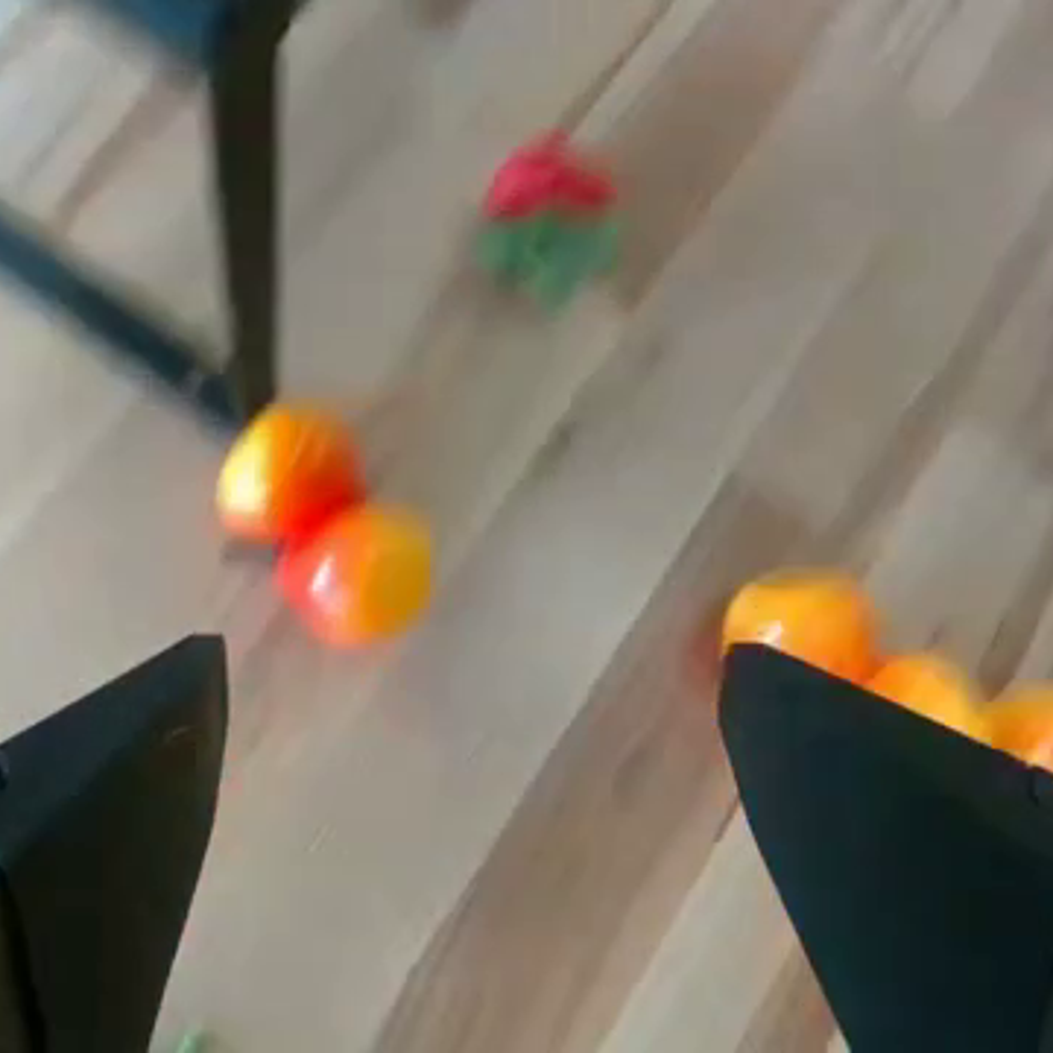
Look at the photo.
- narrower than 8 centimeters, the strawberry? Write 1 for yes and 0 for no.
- 1
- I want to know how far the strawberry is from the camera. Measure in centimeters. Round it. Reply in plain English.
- 24 centimeters or so.
